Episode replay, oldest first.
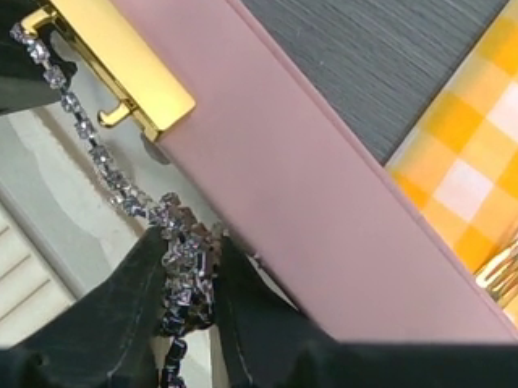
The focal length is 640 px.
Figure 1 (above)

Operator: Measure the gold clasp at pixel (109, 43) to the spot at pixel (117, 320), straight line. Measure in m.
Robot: It's about 0.041 m.
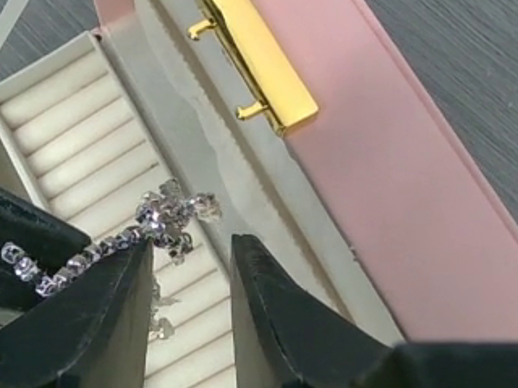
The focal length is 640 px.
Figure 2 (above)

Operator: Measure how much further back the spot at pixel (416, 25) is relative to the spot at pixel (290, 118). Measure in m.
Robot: Around 0.255 m, I think.
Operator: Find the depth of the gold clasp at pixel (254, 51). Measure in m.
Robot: I'd estimate 0.112 m.
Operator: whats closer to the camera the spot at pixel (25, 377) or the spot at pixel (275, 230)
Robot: The closer one is the spot at pixel (25, 377).
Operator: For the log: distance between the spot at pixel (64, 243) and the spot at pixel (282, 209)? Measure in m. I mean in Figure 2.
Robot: Somewhere around 0.127 m.
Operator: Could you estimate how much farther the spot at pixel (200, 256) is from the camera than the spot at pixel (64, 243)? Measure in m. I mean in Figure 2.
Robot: Looks like 0.179 m.
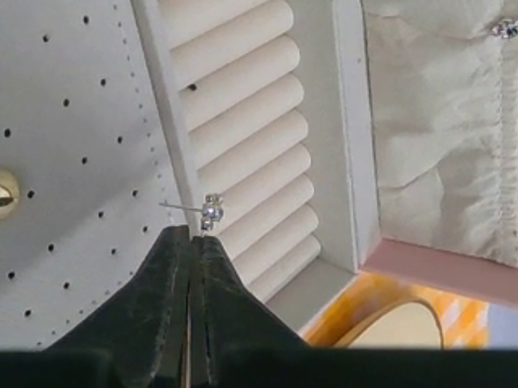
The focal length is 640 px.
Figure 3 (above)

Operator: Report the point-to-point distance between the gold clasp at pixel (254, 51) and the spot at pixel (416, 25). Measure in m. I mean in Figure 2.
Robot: 0.276 m
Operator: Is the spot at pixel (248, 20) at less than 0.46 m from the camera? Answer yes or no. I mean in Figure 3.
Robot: Yes.
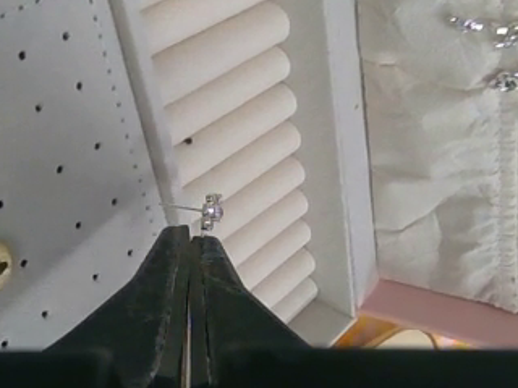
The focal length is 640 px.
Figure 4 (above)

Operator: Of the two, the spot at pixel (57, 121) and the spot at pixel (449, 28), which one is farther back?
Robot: The spot at pixel (449, 28) is more distant.
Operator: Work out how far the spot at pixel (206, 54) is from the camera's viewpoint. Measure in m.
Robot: Roughly 0.179 m from the viewpoint.
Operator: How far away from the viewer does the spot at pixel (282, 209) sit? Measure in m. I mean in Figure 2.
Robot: The depth is 0.231 m.
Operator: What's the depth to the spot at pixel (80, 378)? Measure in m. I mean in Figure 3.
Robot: Somewhere near 0.035 m.
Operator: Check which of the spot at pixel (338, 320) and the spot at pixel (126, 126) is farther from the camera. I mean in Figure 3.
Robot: the spot at pixel (338, 320)
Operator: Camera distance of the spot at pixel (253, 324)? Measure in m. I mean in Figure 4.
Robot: It's roughly 0.091 m from the lens.
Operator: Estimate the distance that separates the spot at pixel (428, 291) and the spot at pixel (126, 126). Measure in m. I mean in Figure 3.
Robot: The distance is about 0.392 m.
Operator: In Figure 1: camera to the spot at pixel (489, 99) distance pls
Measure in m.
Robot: The depth is 0.351 m.
